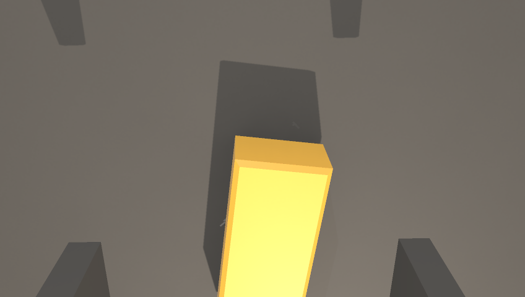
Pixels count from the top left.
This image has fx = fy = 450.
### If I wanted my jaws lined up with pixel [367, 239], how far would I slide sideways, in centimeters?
4.0 to the right

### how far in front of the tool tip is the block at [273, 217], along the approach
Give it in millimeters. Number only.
25

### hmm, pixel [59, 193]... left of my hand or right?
left

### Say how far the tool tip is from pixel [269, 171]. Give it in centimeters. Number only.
2.9

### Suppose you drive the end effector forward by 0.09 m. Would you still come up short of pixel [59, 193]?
Nope.

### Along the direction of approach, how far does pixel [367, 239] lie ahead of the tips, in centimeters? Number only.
4.5

